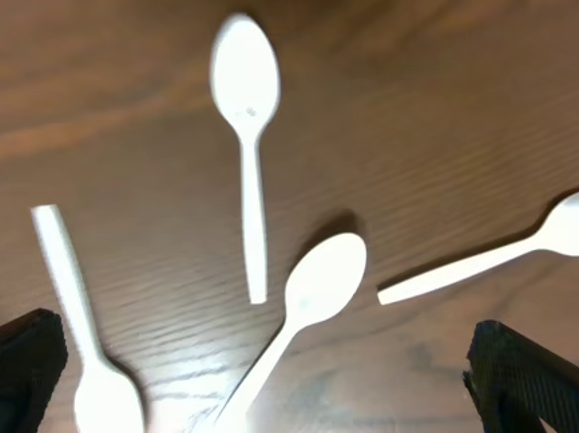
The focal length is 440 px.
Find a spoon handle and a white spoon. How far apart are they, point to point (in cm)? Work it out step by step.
Spoon handle: pixel (447, 274), depth ≈ 26.5 cm
White spoon: pixel (108, 406), depth ≈ 27.4 cm
Offset across the image ≈ 22.8 cm
Depth offset = 27.4 − 26.5 = 0.9 cm
Distance = √(offset across the image² + depth offset²) = √(22.8² + 0.9²) = 22.8 cm
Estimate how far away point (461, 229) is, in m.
0.263
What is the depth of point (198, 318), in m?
0.269
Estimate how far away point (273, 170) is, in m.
0.263
